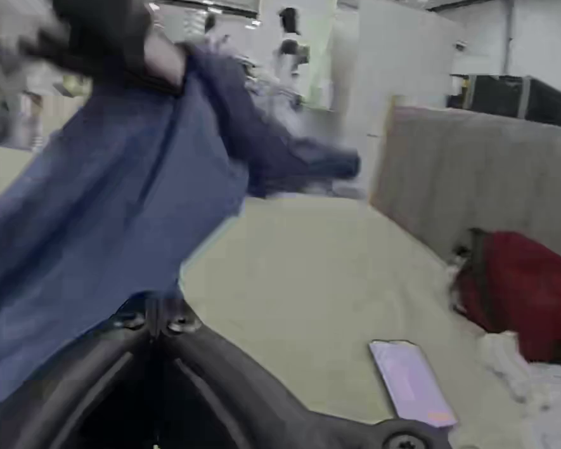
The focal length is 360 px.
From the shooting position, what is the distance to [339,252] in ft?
2.59

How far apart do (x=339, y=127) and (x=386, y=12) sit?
111.7cm

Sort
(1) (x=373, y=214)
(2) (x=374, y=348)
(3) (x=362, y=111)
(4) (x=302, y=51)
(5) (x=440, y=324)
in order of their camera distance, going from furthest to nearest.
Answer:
(3) (x=362, y=111) → (4) (x=302, y=51) → (1) (x=373, y=214) → (5) (x=440, y=324) → (2) (x=374, y=348)

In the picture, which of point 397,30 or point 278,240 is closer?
point 278,240

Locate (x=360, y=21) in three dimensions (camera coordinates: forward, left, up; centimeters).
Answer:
(278.7, -79.1, 166.5)

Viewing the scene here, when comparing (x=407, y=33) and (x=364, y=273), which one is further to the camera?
(x=407, y=33)

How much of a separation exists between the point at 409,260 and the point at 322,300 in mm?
321

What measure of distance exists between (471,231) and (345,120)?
2.61m

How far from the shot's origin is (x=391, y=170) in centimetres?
110.8

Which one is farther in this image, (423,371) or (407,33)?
(407,33)

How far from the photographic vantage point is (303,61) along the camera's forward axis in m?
2.81

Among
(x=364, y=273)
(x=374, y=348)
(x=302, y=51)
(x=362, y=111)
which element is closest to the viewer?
(x=374, y=348)

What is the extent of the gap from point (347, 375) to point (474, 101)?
4.51 m

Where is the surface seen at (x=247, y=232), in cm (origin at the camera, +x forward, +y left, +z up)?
(78.8, 7.0, -1.7)

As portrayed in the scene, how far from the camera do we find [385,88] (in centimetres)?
302.1

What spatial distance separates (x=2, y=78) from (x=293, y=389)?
3.815ft

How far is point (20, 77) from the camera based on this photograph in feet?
2.88

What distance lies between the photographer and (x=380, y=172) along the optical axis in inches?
46.05

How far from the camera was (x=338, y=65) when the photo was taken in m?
3.34

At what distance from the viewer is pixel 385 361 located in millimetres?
467

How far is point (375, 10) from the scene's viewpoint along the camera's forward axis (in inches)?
108.75

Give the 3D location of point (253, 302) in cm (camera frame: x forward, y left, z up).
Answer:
(54.2, 3.6, -11.6)

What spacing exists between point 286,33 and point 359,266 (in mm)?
2639
